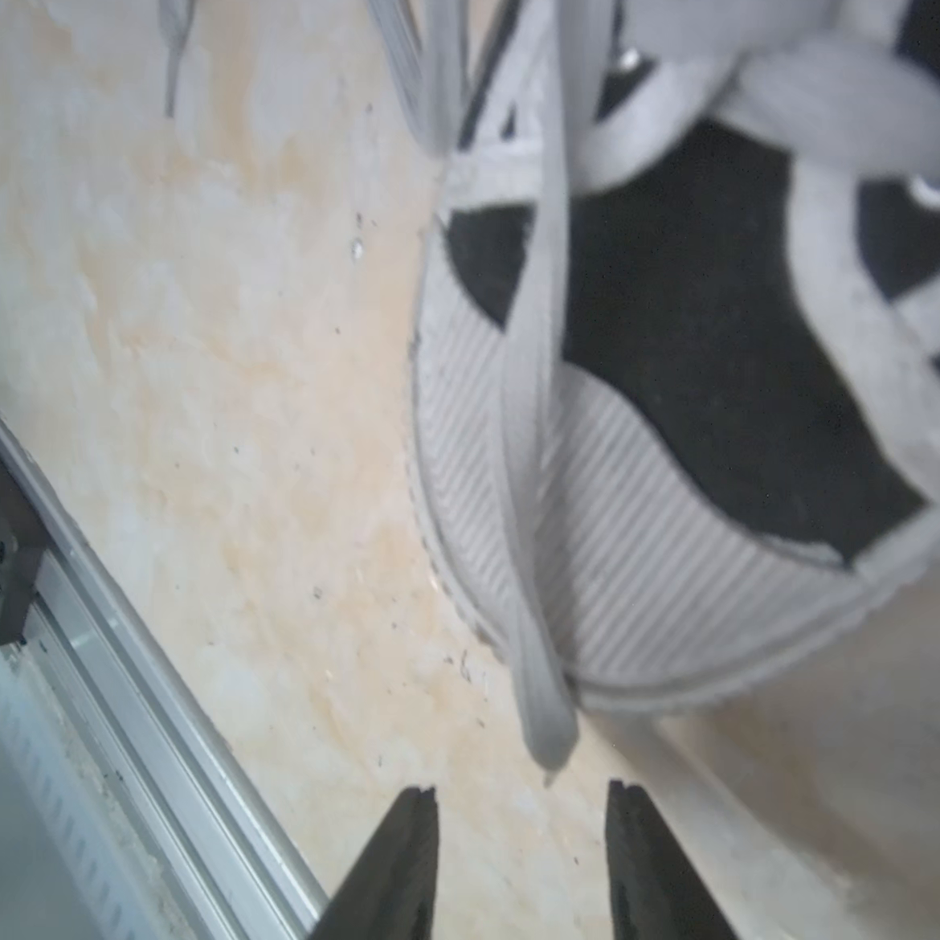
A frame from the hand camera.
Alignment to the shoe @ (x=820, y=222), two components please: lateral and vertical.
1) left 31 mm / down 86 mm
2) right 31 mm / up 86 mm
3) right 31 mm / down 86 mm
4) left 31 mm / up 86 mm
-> 2) right 31 mm / up 86 mm
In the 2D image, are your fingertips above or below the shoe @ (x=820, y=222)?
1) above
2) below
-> 2) below
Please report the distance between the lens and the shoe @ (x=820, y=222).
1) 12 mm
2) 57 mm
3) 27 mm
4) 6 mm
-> 2) 57 mm
